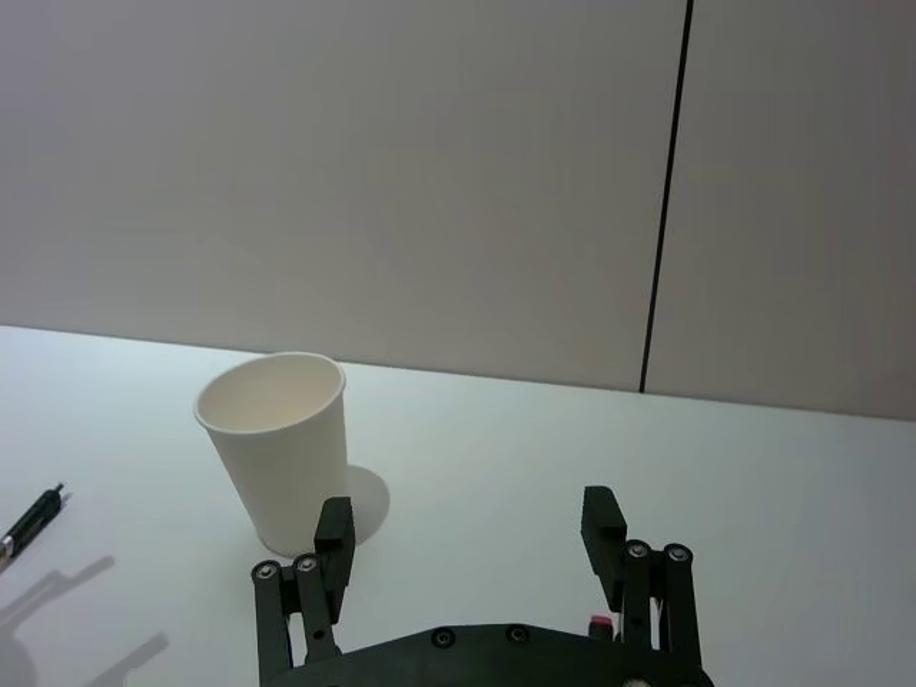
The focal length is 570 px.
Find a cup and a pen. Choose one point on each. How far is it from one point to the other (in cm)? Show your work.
Cup: pixel (272, 414), depth ≈ 38.4 cm
Pen: pixel (43, 511), depth ≈ 40.4 cm
Gap across the image ≈ 18.8 cm
Depth gap = 40.4 − 38.4 = 2.0 cm
Total distance = √(gap across the image² + depth gap²) = √(18.8² + 2.0²) = 18.9 cm
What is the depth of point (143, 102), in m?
0.489
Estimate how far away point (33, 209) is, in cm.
58.0
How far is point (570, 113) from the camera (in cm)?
41.0
